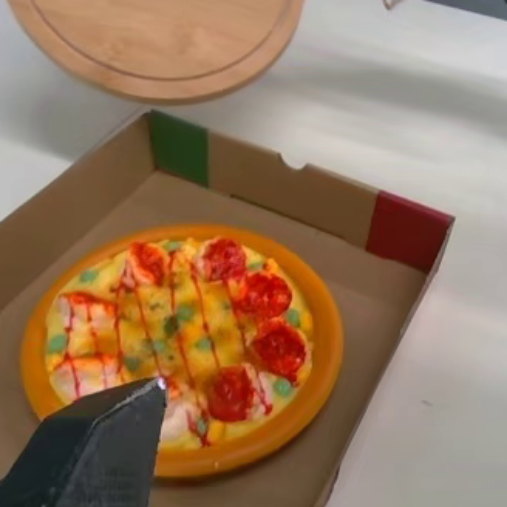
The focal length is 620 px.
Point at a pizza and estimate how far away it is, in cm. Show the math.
Pixel: (206, 316)
Edges: (42, 353), (310, 337)
Size in the image = √((310 - 42)² + (353 - 337)²) = 268 px
True size ≈ 13.4 cm
Depth = focal length · true size / size in the image = 620 · 13.4 / 268 = 31.0 cm
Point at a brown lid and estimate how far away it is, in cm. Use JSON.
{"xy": [164, 36], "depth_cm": 37.6}
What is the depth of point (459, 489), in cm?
29.4
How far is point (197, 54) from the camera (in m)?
0.378
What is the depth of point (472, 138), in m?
0.488
